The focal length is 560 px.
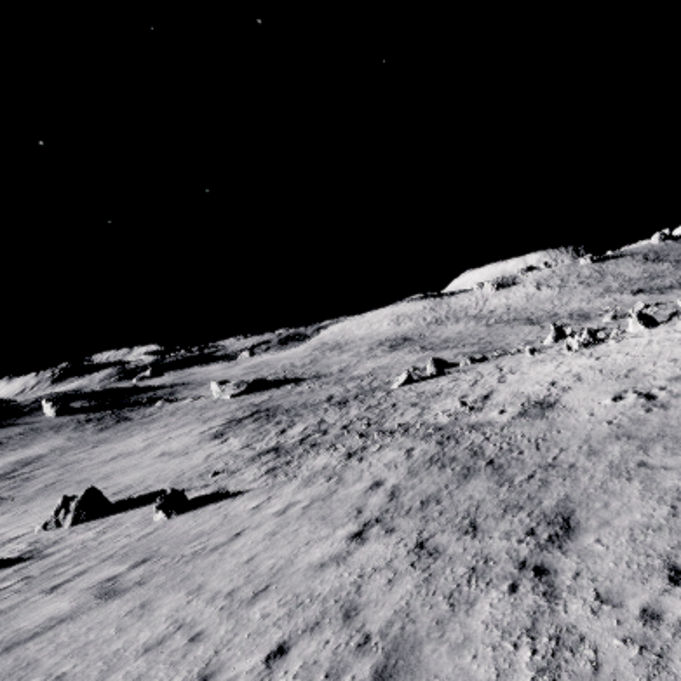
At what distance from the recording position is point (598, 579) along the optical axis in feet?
25.2

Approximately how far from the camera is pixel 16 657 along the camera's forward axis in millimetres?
11689

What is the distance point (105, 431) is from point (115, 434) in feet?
29.9

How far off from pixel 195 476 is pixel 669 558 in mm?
22671

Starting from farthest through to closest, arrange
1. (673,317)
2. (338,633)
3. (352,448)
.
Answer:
(673,317) > (352,448) > (338,633)

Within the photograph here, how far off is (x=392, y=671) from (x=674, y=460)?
7.22m

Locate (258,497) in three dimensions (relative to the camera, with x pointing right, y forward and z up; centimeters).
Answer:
(-244, 1877, -502)

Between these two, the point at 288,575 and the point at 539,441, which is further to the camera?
the point at 539,441

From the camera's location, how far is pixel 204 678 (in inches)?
340

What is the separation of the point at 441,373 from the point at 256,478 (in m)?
24.4

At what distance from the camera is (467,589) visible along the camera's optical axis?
8641 mm

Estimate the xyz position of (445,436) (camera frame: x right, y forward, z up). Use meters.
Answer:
(3.74, 19.16, -3.33)

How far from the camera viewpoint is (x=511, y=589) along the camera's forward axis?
822 centimetres

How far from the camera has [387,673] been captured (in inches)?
288

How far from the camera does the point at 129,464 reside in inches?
1469

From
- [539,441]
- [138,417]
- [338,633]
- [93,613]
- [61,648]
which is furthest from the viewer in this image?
[138,417]

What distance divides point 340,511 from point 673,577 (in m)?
8.61

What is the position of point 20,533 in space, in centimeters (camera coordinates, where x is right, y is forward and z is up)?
(-1277, 2546, -785)

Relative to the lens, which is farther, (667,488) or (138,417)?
(138,417)

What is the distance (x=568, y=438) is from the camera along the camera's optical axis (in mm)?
14397

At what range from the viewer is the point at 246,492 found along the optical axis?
66.3 feet

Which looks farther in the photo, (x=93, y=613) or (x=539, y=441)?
(x=539, y=441)

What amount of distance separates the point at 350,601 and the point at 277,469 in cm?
1349
